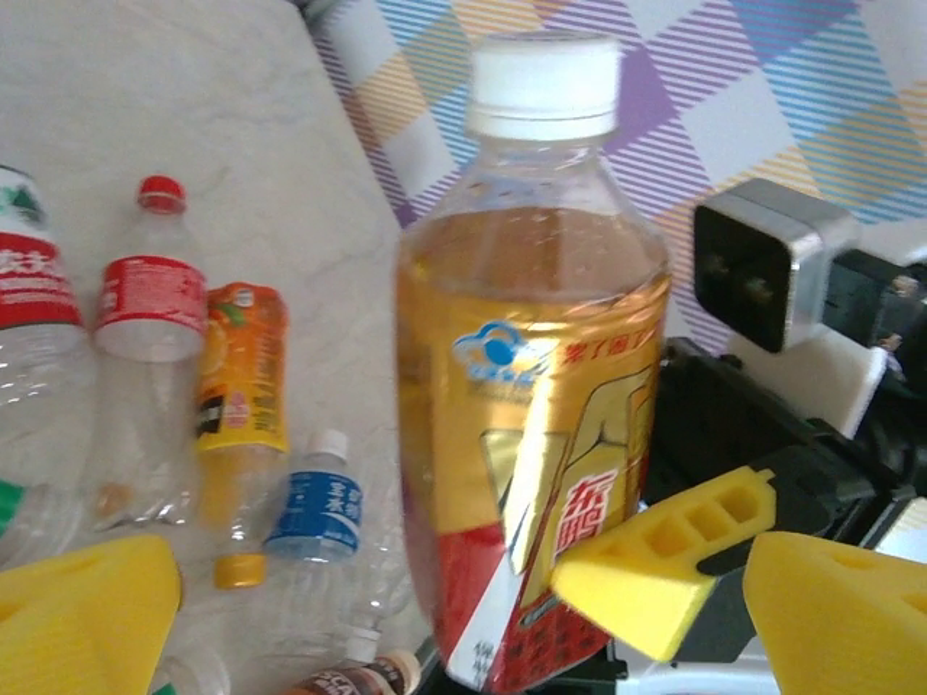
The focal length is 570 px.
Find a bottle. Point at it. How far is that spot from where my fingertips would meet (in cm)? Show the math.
Where the fingertips would meet: at (460, 564), depth ≈ 9.3 cm
Bottle: at (532, 278), depth ≈ 11.2 cm
Forward = object depth - fingertip depth = 11.2 - 9.3 = 1.9 cm
Right of the fingertips ≈ 1.4 cm
Down from the fingertips ≈ -4.9 cm
Distance = sqrt(forward^2 + right^2 + down^2) = sqrt(1.9^2 + 1.4^2 + (-4.9)^2) = 5.4 cm
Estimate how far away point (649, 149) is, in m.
0.652
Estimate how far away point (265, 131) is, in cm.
58.4
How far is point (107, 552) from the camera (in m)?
0.081
